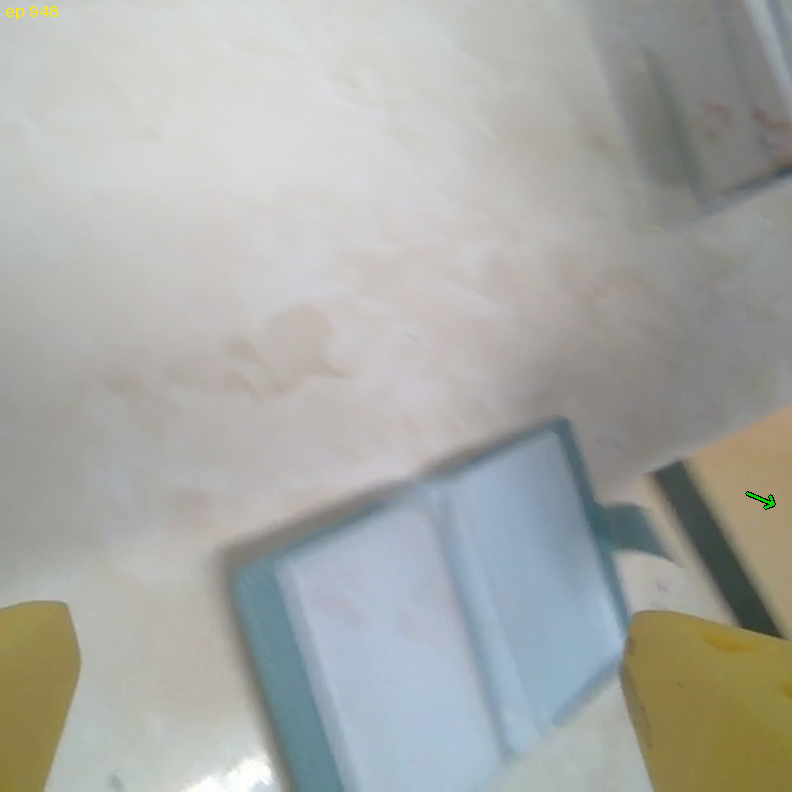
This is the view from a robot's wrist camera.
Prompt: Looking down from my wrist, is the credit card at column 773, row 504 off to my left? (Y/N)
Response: N

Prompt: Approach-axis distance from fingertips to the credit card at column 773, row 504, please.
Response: 9.5 centimetres

